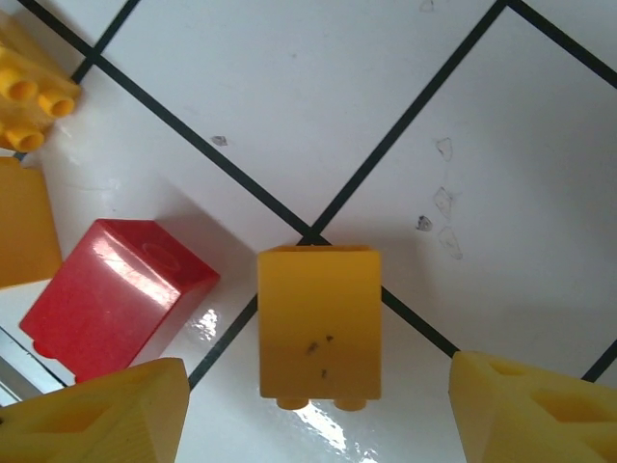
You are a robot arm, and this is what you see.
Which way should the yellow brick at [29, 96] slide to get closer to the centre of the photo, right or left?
Right
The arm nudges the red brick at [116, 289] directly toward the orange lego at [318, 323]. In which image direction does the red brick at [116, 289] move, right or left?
Right
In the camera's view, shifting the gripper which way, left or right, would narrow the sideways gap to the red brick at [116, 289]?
Left
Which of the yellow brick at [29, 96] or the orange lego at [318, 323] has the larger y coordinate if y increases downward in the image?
The orange lego
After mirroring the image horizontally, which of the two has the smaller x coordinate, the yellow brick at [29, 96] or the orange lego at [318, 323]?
The orange lego
